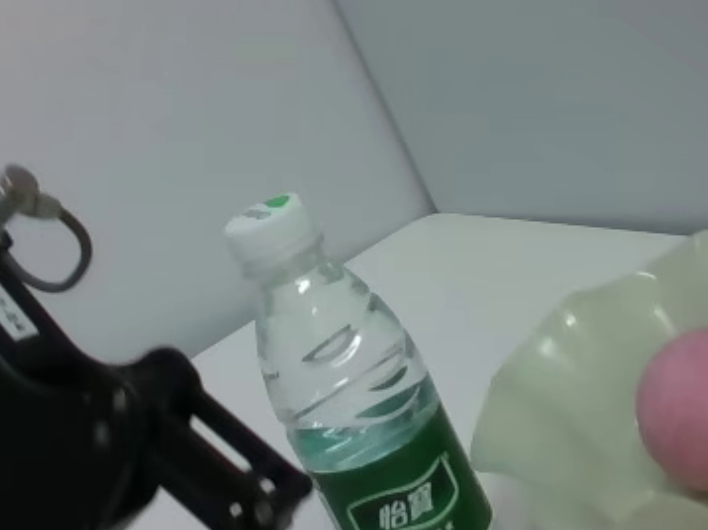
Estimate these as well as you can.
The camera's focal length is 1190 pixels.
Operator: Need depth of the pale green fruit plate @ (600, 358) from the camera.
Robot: 53 cm
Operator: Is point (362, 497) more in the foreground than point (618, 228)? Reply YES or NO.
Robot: YES
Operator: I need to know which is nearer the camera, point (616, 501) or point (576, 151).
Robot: point (616, 501)
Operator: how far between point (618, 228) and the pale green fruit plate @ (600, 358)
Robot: 25 cm
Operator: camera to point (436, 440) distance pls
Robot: 44 cm
